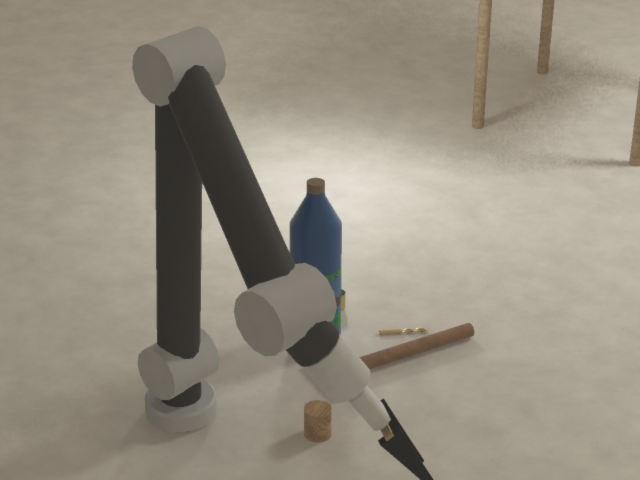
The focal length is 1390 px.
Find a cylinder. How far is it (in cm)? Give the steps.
Position in the image: (317, 421)
Edges: (318, 400), (318, 442)
Size in the image = 442 − 400 = 42 px
Actual size ≈ 6.5 cm
Distance = focal length × actual size ÷ size in the image = 1390 × 6.5 ÷ 42 = 215.1 cm
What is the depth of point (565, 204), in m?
2.873
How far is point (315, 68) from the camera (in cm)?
351.5
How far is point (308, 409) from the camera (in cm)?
216.5
